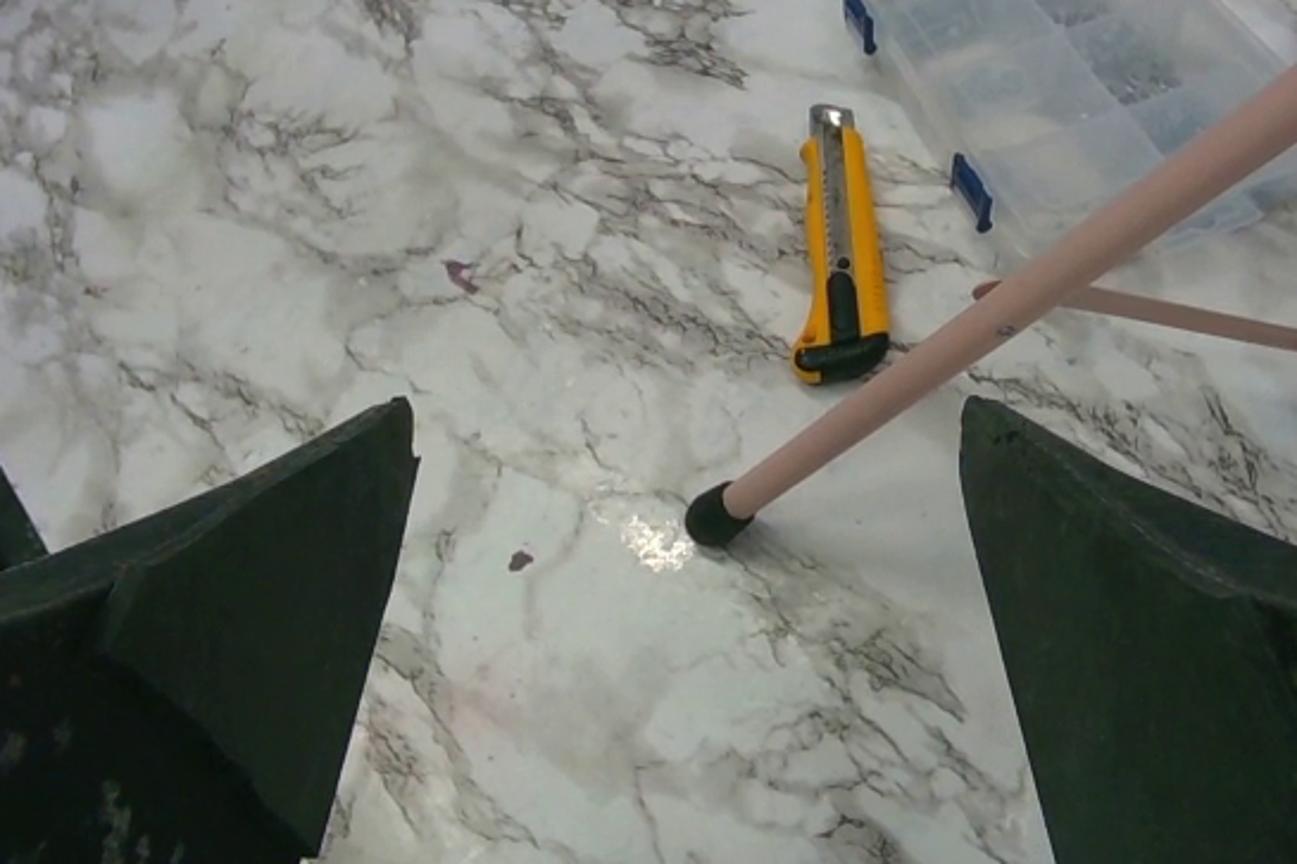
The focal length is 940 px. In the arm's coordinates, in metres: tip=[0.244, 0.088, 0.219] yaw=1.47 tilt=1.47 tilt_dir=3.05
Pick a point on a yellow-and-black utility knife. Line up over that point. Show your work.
Yellow-and-black utility knife: pixel (846, 336)
Where the gripper would land: (793, 700)
Error right in the image ~ 0.030 m
Error up in the image ~ 0.131 m
Image right, in the arm's axes = (cos(yaw), sin(yaw)) = (cos(1.47), sin(1.47)) = (0.101, 0.995)
Image up, in the arm's axes = (-sin(yaw), cos(yaw)) = (-0.995, 0.101)
Move = error right * image right + error up * image up = 0.030 * (0.101, 0.995) + 0.131 * (-0.995, 0.101) = (-0.127, 0.043) m
Target = tip + move = (0.244, 0.088) + (-0.127, 0.043) = (0.117, 0.131) m
Distance to move = sqrt((-0.127)**2 + 0.043**2) = 0.134 m
Lined up before the move (within 0.02 m)? 0.134 >= 0.02, so no
